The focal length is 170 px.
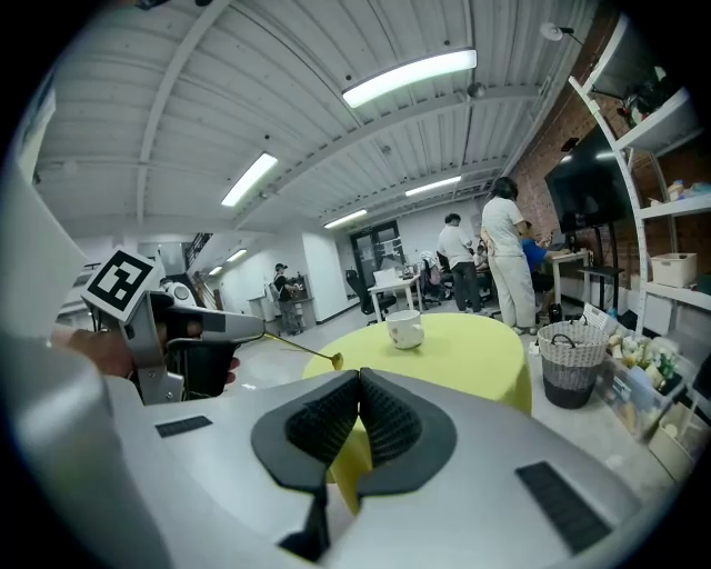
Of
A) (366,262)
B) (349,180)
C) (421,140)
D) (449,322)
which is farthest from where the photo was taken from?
(366,262)

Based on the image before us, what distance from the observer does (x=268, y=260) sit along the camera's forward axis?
16.436 feet

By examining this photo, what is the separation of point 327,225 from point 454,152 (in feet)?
12.170

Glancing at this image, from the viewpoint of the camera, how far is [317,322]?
180.26 inches

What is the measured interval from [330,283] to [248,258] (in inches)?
127.15

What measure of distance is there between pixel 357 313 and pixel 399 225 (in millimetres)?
3396

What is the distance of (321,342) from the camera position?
3167 millimetres

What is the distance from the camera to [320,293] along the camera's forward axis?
15.526ft

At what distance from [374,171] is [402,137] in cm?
107.6

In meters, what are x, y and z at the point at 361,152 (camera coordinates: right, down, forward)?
(0.063, -2.427, 2.581)

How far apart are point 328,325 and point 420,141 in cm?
459.9

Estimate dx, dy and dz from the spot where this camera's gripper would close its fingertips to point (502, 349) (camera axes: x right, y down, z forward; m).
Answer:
(0.367, 0.104, 0.222)

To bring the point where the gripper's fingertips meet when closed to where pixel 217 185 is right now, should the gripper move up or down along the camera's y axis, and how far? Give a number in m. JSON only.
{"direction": "up", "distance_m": 1.869}

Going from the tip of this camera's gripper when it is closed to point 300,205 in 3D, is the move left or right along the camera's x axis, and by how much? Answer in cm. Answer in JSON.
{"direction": "left", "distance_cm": 150.6}

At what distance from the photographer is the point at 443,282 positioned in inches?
157.89

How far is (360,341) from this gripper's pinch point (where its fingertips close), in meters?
0.565

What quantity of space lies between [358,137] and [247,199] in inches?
103.95

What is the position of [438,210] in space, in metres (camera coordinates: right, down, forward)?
(2.702, -2.564, 5.084)

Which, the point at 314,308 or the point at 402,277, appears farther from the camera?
the point at 314,308

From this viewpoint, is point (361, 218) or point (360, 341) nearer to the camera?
point (360, 341)

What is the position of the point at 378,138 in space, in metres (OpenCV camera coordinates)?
(0.335, -2.463, 2.254)

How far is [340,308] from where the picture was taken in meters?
5.474

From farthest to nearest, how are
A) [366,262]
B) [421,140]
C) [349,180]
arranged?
[366,262] > [349,180] > [421,140]

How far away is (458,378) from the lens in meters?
0.299

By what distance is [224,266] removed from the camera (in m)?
5.879

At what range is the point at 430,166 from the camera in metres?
3.273

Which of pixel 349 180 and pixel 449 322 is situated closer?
pixel 449 322
